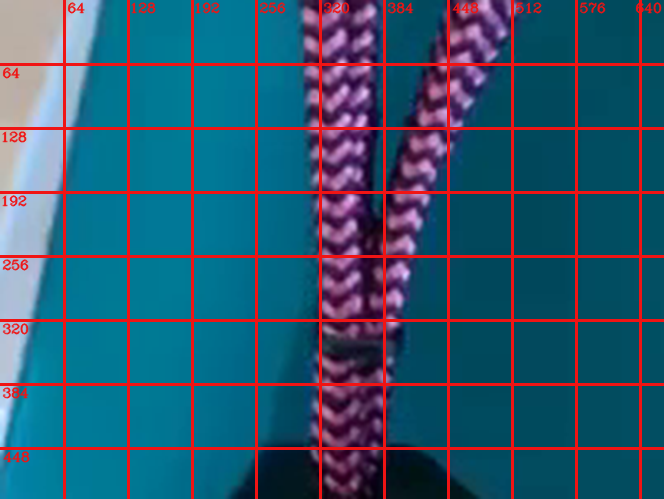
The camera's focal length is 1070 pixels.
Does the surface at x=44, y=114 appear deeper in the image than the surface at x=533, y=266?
yes

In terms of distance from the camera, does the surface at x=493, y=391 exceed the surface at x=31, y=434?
yes

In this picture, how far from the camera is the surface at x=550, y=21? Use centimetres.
15.6 centimeters

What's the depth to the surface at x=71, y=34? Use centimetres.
18.8 centimeters

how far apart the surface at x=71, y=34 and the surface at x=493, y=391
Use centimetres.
9.5 centimeters

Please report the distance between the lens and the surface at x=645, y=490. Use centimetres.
16.3 centimeters

